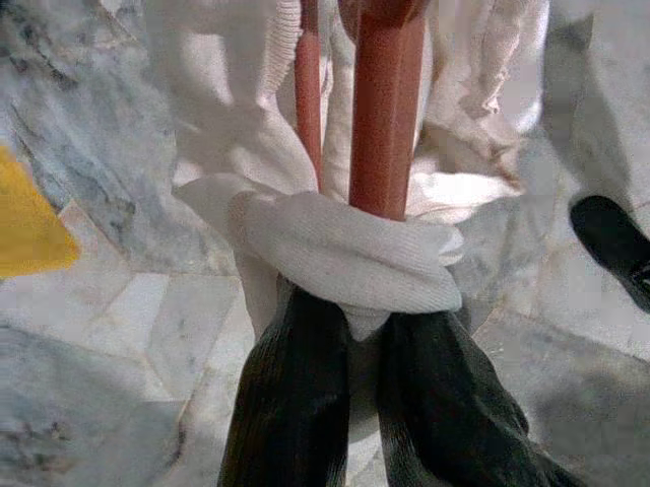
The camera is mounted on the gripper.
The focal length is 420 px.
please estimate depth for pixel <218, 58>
Approximately 0.126 m.
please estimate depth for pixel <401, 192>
Approximately 0.066 m.
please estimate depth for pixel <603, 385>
Approximately 0.603 m.
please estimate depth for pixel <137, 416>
Approximately 0.753 m.
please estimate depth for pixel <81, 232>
Approximately 0.763 m.
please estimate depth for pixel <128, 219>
Approximately 0.742 m.
